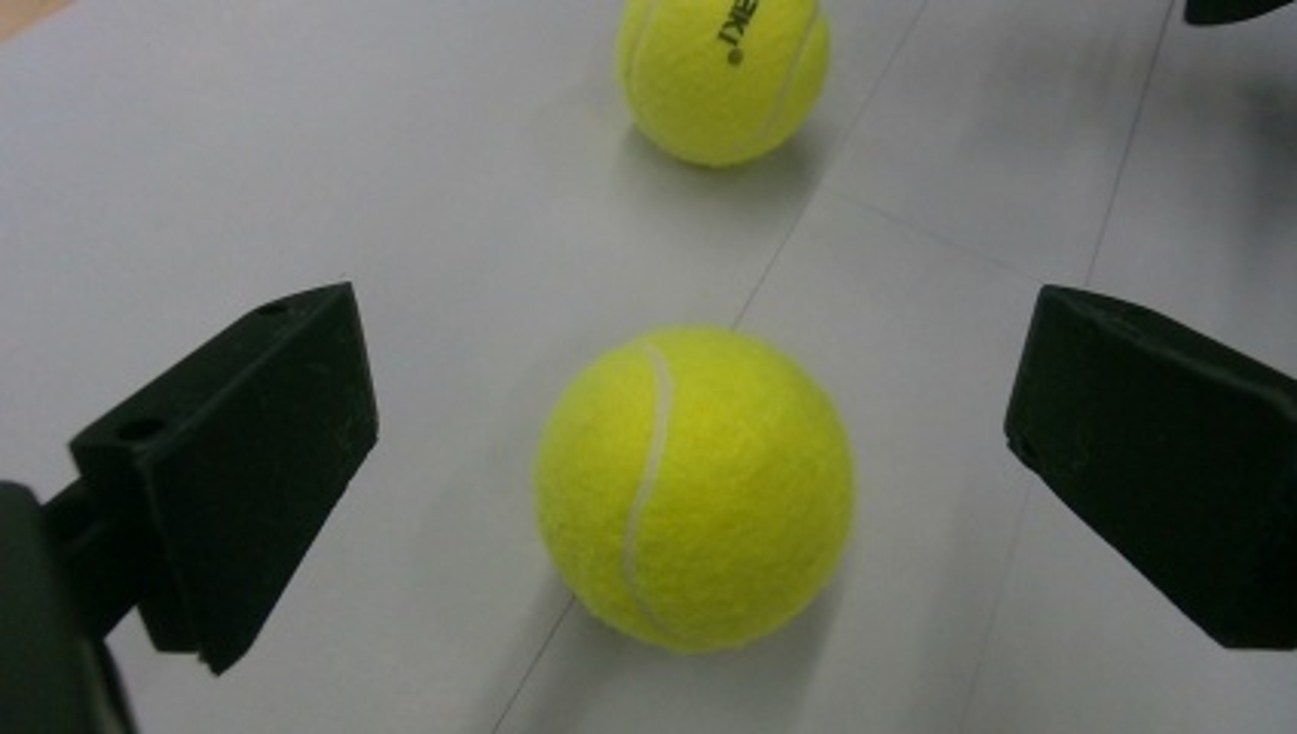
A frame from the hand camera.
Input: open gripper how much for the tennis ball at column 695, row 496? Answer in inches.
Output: 2.4in.
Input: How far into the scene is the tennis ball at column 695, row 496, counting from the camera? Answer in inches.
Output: 4.4in.
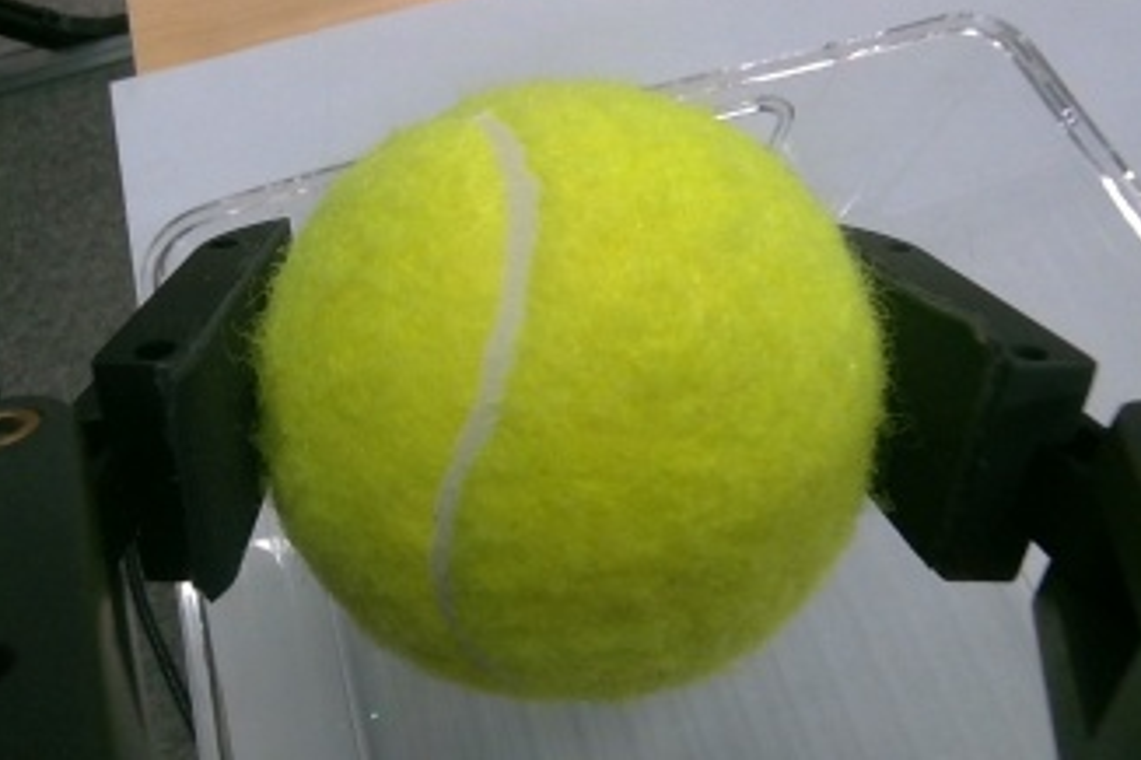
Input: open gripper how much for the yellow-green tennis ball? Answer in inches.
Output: 2.6in.
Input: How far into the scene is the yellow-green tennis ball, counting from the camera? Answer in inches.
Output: 2.7in.
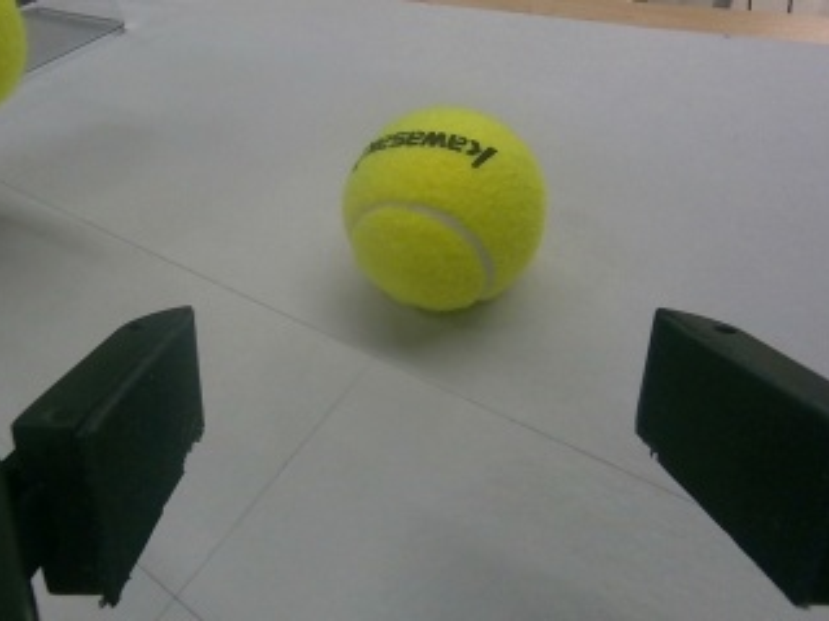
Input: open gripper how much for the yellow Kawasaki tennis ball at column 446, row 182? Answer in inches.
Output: 2.4in.
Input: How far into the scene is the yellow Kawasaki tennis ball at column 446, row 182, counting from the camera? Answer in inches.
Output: 6.3in.
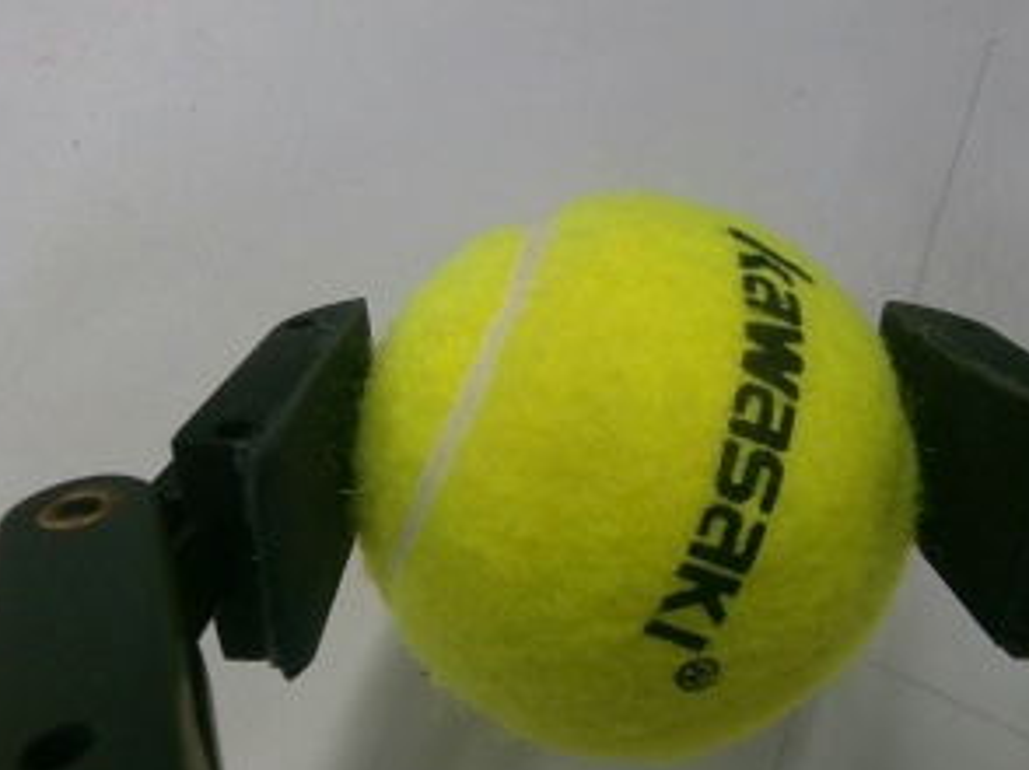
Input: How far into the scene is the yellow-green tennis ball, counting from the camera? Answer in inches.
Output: 2.9in.
